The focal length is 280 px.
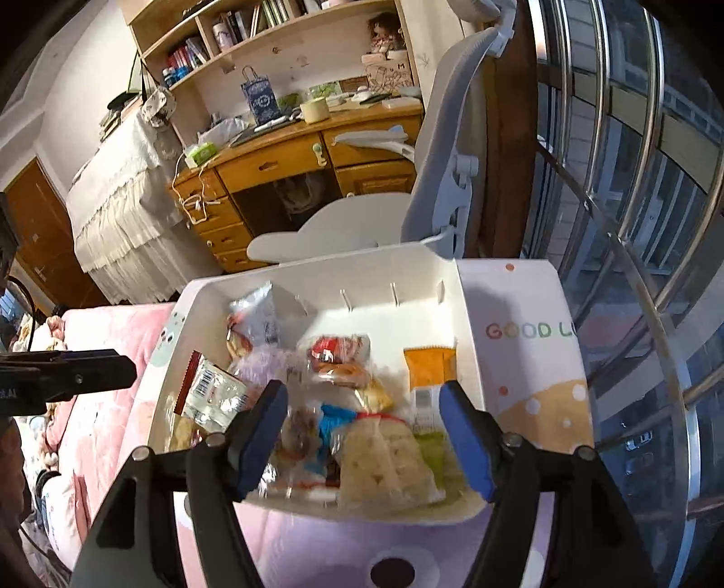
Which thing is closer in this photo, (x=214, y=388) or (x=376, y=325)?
(x=214, y=388)

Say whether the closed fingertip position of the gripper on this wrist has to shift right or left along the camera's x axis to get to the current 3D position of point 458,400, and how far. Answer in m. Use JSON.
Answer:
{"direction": "right", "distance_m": 0.035}

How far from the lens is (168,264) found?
1296 mm

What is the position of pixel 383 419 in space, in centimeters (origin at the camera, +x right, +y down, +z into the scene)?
(1.5, 8.3, 20.1)

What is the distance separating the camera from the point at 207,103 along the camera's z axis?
1.064 m

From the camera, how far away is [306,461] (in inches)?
8.49

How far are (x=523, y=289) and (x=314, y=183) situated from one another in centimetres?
128.7

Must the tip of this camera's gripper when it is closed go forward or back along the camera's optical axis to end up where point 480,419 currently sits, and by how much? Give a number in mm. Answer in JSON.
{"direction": "back", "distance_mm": 44}

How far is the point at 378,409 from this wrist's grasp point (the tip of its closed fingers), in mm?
130

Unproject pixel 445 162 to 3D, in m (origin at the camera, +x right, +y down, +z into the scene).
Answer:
(0.117, -0.210, 0.339)

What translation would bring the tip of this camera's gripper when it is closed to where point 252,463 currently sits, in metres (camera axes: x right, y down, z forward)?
(-0.036, 0.011, -0.057)

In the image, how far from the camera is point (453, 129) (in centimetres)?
27.9

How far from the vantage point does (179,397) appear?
21.2cm

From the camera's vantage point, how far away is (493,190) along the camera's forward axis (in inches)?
24.08

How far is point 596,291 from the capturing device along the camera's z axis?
1.073 feet

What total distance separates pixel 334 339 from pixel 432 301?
4.91 inches

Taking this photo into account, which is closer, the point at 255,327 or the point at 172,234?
the point at 255,327

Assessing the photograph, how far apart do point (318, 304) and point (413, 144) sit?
71.1cm

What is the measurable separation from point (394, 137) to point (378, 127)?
0.076 meters

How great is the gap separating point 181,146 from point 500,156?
4.937 ft

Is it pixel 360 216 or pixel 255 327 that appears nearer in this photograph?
pixel 255 327

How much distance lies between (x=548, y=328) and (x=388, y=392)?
19.9cm

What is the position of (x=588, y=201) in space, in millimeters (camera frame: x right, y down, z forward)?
(356, -174, 304)

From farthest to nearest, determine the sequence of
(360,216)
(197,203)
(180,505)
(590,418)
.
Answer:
1. (197,203)
2. (360,216)
3. (180,505)
4. (590,418)

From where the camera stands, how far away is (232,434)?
77 millimetres

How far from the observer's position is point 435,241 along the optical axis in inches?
18.62

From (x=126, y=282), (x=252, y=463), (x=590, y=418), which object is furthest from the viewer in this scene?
(x=126, y=282)
